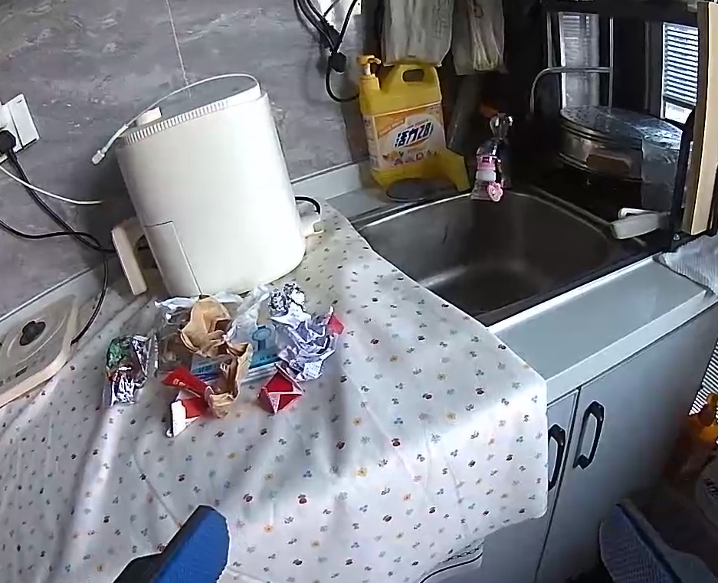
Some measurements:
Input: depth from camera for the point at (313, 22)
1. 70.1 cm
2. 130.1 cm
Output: 1
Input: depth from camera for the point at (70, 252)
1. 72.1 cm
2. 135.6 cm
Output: 1
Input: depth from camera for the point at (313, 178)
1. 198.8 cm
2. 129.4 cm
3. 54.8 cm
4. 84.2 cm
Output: 4
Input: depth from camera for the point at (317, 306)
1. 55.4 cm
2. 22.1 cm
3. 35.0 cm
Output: 1
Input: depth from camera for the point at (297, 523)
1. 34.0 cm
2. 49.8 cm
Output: 1
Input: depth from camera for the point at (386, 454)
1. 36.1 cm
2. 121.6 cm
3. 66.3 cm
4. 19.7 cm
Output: 1
